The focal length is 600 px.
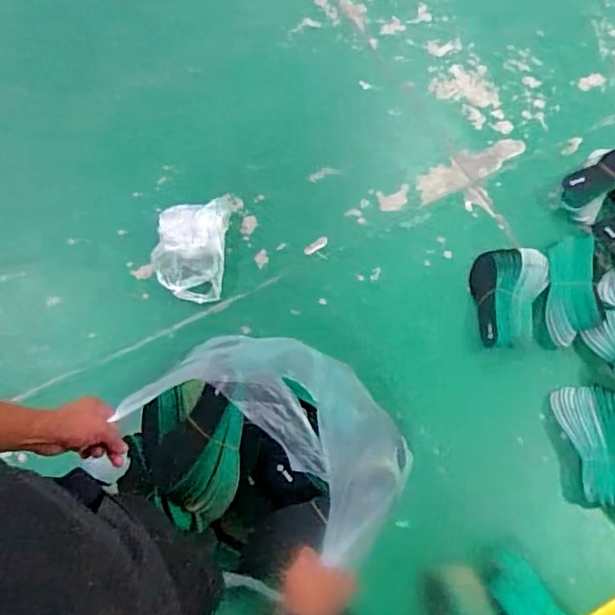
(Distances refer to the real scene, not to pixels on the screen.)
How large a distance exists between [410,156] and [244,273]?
65.3 cm

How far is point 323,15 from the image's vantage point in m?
2.129

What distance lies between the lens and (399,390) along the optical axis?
1.566 meters

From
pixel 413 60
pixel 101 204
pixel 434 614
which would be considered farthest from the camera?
pixel 413 60

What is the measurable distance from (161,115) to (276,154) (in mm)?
499

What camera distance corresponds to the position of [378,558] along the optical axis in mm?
1326

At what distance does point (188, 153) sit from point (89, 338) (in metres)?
0.672

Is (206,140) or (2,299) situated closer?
(2,299)

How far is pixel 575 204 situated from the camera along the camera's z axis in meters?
1.713

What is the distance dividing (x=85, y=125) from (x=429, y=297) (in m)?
1.300

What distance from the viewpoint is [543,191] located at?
1.756m

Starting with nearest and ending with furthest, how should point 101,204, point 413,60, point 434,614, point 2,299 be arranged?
point 434,614, point 2,299, point 101,204, point 413,60

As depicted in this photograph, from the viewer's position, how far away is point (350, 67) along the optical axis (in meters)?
2.009

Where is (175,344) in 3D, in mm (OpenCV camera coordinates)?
(-352, 99, 1605)

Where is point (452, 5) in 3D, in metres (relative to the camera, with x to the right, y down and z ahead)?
(0.510, -1.064, 2.119)

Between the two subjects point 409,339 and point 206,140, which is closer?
point 409,339

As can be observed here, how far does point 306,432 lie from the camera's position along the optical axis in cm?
100.7

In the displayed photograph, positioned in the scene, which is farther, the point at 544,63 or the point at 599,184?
the point at 544,63

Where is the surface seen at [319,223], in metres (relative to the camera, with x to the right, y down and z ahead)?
(0.036, -0.245, 1.741)

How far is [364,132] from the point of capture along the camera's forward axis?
1.901 m

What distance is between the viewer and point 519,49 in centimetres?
206.9

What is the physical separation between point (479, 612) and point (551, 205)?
1104 mm

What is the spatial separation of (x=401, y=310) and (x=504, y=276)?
0.938 feet
